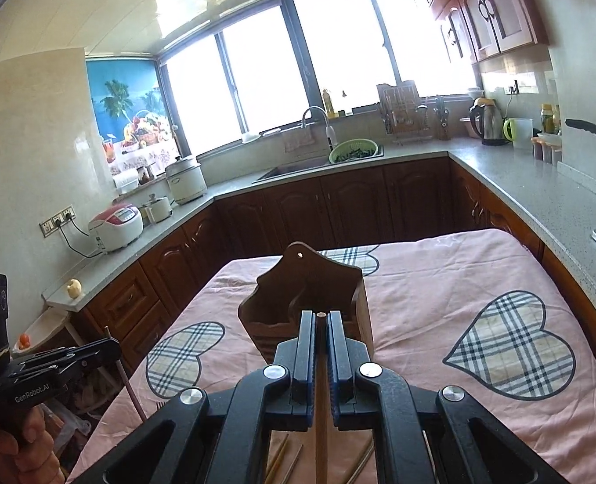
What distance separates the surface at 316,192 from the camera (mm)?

1510 mm

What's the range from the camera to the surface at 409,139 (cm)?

155.8 cm

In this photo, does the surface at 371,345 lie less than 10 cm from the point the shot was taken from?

Nope

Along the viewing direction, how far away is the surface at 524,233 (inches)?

19.7 in

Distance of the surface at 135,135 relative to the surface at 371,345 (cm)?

234.4 cm

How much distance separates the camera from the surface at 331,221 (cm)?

156.8 cm

